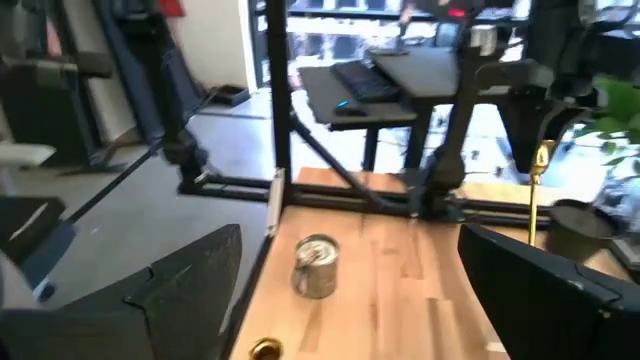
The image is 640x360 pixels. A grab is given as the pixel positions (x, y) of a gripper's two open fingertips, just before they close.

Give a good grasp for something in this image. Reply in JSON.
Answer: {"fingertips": [[292, 261], [341, 261]]}

